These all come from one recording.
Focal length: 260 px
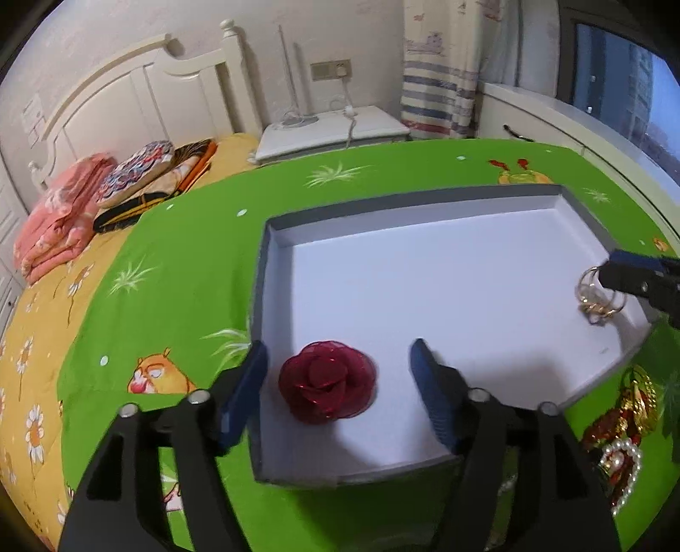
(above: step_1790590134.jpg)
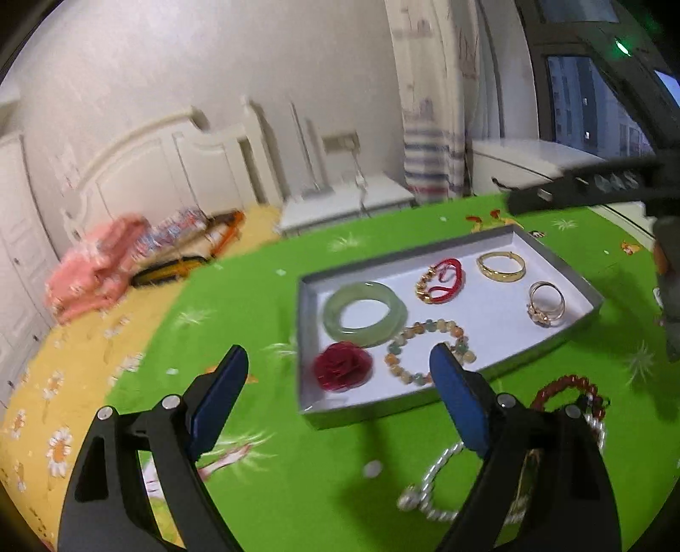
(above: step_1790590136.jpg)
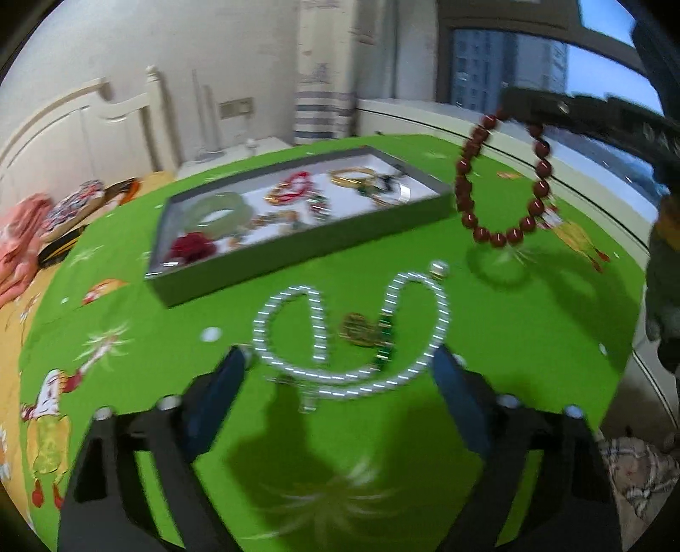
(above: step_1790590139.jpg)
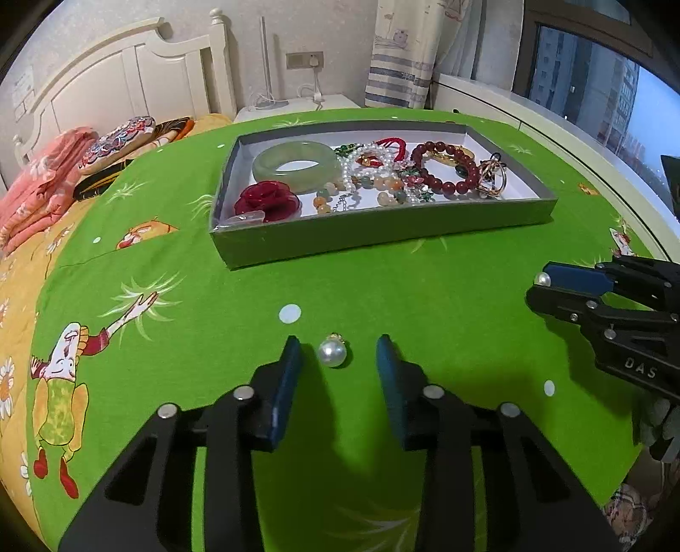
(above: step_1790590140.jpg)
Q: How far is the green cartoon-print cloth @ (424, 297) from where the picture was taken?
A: ~148mm
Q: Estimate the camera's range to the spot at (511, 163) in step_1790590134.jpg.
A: ~271mm
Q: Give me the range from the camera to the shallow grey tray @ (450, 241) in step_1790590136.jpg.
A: ~293mm
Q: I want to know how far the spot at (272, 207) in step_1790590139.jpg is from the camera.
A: ~277mm
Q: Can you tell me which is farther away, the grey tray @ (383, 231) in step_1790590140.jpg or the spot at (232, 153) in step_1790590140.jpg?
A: the spot at (232, 153) in step_1790590140.jpg
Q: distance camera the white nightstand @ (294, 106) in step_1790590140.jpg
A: ~922mm
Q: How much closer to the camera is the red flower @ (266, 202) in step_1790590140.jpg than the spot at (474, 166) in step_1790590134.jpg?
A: 99mm
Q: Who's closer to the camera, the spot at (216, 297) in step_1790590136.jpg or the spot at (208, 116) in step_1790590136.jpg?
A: the spot at (216, 297) in step_1790590136.jpg
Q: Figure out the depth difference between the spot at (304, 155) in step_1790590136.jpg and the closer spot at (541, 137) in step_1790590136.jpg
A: ~448mm
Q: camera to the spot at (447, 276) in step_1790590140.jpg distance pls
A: ~158mm
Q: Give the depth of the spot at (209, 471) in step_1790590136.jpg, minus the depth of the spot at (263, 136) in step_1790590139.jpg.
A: -1025mm
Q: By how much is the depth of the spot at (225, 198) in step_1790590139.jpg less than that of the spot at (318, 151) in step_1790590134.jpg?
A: 501mm
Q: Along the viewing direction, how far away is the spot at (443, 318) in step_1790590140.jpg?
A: ~139mm
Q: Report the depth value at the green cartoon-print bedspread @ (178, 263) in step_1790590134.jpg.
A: ~220mm
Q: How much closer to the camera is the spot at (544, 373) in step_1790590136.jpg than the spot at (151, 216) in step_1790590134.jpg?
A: 142mm
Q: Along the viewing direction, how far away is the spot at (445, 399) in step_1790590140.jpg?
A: ~72mm
